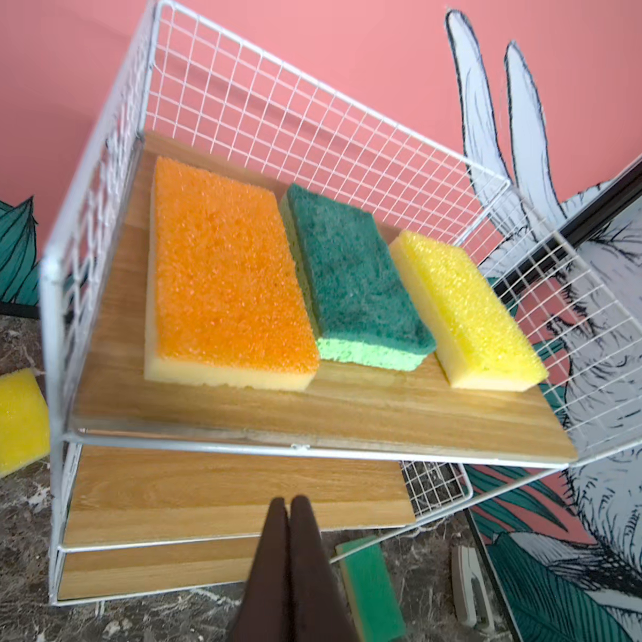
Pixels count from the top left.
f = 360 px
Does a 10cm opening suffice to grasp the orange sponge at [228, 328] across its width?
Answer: yes
